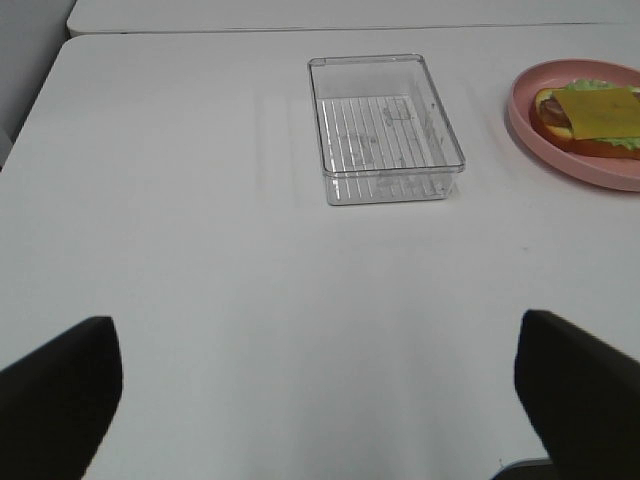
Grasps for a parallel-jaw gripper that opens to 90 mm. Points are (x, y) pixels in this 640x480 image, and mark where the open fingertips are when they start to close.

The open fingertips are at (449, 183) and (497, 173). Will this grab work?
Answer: No

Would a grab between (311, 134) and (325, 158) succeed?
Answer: No

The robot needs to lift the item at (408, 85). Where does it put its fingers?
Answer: [[411, 128], [454, 118]]

